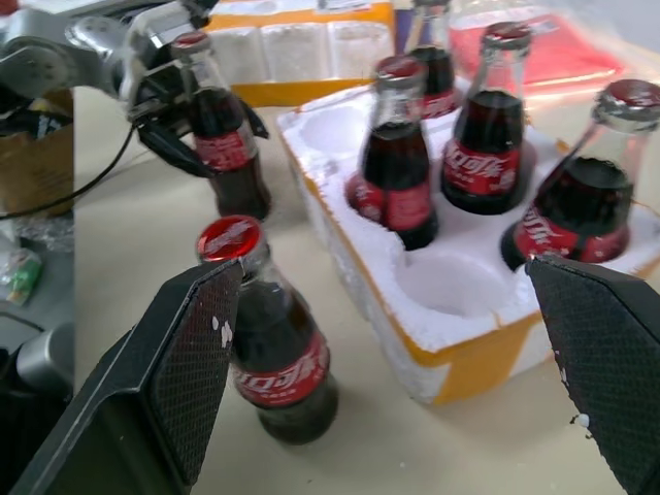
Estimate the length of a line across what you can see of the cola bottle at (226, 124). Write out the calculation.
Actual size ≈ 4.6 cm
Edges: (194, 136), (246, 118)
Size in pixels = √((246 - 194)² + (136 - 118)²) = 55 px
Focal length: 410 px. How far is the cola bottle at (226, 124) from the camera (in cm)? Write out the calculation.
Distance = focal length × actual size / size in pixels = 410 × 4.6 / 55 = 34.3 cm
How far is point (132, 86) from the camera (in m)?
0.340
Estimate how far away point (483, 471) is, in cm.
24.2
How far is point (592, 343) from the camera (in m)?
0.077
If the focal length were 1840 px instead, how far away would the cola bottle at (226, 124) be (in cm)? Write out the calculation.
Distance = focal length × actual size / size in pixels = 1840 × 4.6 / 55 = 153.9 cm
